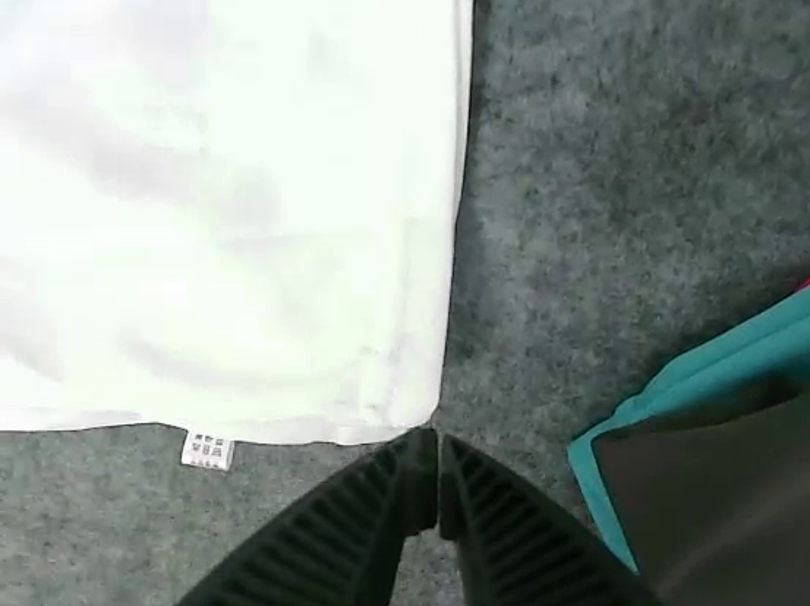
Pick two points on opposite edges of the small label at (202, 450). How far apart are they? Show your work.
Actual size ≈ 1.4 cm
Endpoints: (184, 448), (230, 455)
Apparent size = √((230 − 184)² + (455 − 448)²) = 47 px
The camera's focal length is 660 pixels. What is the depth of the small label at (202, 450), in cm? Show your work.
Depth = focal length × actual size / apparent size = 660 × 1.4 / 47 = 19.7 cm
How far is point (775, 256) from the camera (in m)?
0.188
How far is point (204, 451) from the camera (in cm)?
20.7
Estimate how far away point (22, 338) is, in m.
0.193
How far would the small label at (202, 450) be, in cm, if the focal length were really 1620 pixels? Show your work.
Depth = focal length × actual size / apparent size = 1620 × 1.4 / 47 = 48.3 cm
